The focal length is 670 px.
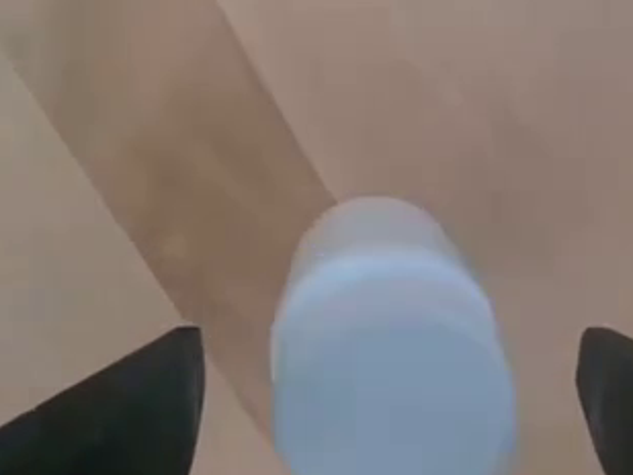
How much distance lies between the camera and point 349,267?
99 millimetres

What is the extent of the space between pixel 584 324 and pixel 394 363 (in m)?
0.091

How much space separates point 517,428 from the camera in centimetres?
17.3

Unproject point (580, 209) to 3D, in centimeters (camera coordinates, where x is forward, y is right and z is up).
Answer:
(15.8, 6.3, 0.7)

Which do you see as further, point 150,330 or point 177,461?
point 150,330

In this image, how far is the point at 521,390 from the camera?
0.556ft

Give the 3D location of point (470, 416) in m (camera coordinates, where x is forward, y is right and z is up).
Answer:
(0.093, 0.022, -0.025)

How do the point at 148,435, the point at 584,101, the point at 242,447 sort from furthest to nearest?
1. the point at 242,447
2. the point at 584,101
3. the point at 148,435

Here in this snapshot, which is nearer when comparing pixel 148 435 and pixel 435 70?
pixel 148 435

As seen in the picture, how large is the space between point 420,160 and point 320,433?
0.082 m

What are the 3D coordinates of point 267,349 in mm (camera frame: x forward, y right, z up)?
(171, -13, -29)

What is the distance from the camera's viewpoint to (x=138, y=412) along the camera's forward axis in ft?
0.263

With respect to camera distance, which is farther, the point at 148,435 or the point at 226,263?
the point at 226,263

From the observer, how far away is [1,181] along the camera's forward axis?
16.4 cm

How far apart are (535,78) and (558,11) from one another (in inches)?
0.59

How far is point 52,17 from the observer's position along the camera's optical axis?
0.506ft

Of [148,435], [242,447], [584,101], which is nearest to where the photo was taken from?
[148,435]

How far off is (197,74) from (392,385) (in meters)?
0.094

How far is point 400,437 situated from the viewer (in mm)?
94

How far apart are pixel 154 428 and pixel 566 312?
114 mm

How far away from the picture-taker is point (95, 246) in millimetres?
167

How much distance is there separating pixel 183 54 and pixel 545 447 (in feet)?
0.442

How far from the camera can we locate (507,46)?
15.0cm
